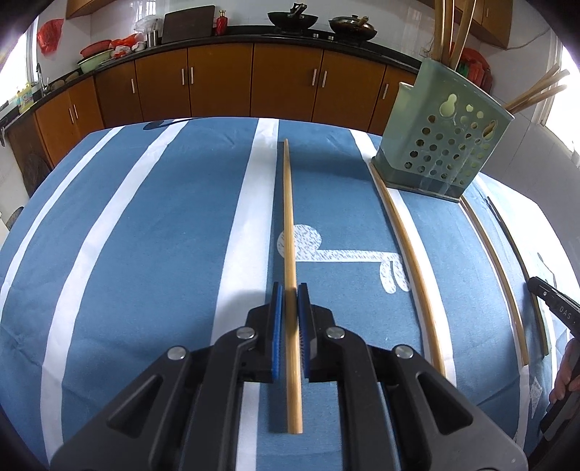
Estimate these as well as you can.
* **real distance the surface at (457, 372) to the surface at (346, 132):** 12 in
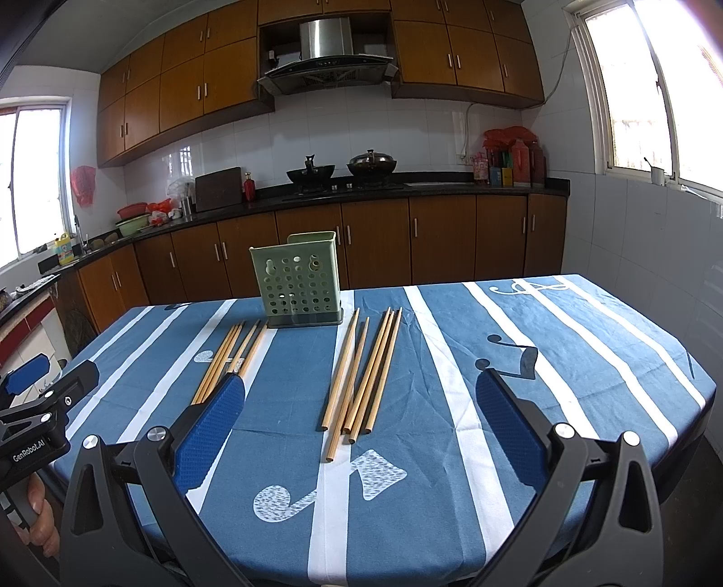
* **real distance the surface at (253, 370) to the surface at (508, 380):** 13 in
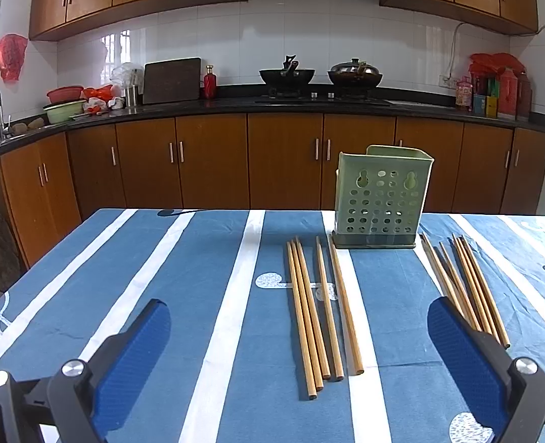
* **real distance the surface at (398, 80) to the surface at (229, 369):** 85 in
